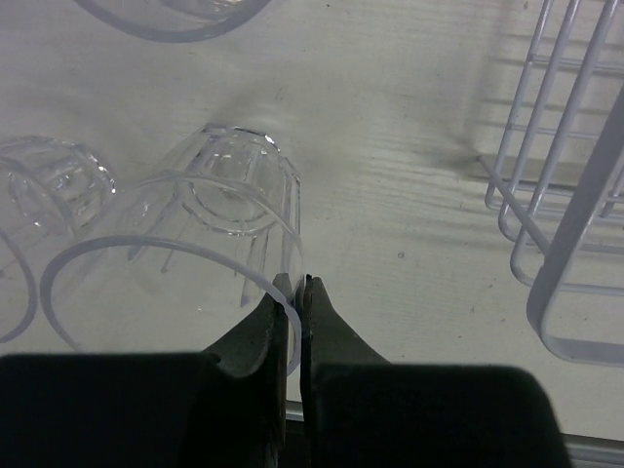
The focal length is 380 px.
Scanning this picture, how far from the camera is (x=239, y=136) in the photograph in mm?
206

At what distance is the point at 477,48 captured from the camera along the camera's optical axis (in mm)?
183

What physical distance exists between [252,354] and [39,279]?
25.2cm

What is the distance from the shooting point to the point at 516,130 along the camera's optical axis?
0.20 metres

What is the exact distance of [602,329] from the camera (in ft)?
0.86

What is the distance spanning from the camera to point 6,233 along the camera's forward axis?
0.24m

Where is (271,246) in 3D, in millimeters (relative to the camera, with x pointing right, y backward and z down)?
(-27, -219, 5)

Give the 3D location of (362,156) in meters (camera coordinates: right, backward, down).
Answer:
(0.024, -0.210, -0.044)

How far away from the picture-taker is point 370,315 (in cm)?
26.2

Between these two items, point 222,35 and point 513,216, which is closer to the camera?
point 222,35

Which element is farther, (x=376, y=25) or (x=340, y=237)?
(x=340, y=237)

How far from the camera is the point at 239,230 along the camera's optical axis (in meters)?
0.21

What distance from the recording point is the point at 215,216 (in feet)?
0.70

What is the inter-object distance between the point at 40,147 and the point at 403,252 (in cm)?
22.1

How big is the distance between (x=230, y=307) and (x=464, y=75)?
0.649 ft

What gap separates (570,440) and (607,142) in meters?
0.32
